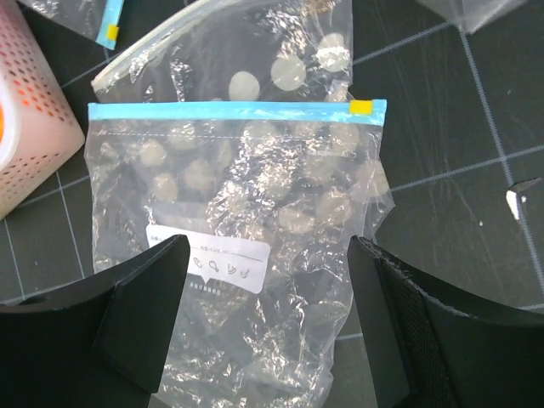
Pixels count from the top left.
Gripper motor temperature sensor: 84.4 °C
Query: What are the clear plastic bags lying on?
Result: The clear plastic bags are lying on a dark surface marked with a grid of lines.
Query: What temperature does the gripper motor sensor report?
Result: The gripper motor sensor reports 84.4 °C.
Query: Which sits in front relative to the camera, the surface at 63,99 or the surface at 343,142?
Result: the surface at 343,142
Query: So how far away from us is the surface at 437,344 in this picture?
Result: about 68 millimetres
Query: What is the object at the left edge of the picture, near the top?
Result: It is a pale pink plastic container with rows of small holes in its side.
Query: Can you tell if the zip-top bag seen at 247,221 is closer to the camera than the surface at 363,252?
Result: nope
Query: Report the depth value at the surface at 439,353.
Result: about 67 millimetres
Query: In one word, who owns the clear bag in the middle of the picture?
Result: Unknown
